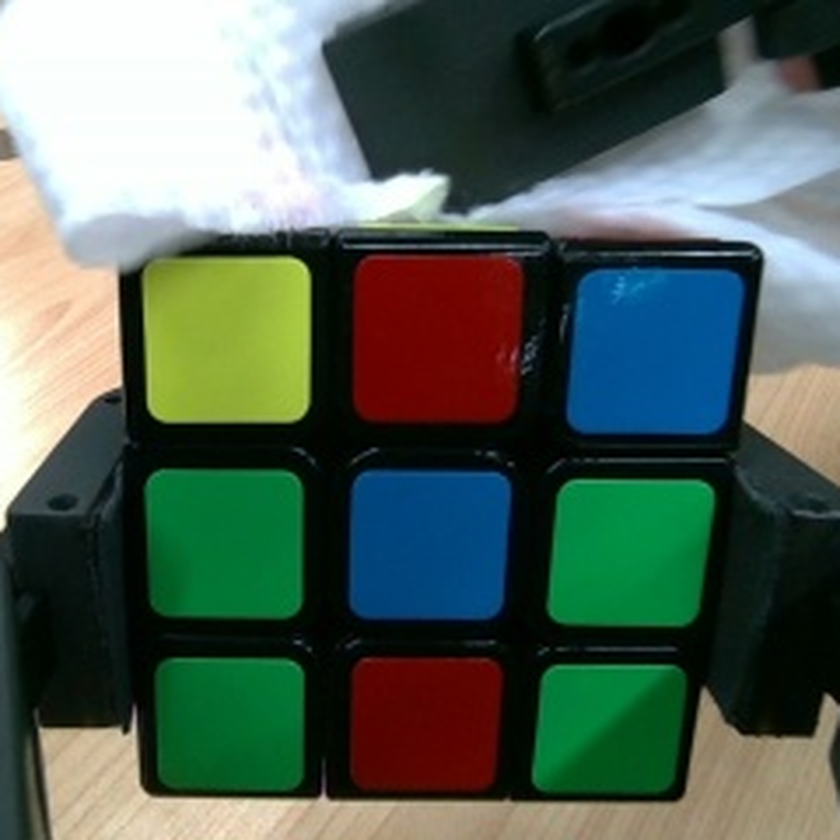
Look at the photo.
Is the colour puzzle cube's width under 20 mm? Answer yes or no.
Answer:
no
From where this photo was taken, how far away is the wipe? I need it in millimetres.
Answer:
87
Camera distance of the colour puzzle cube? I need it in millimetres.
Answer:
76
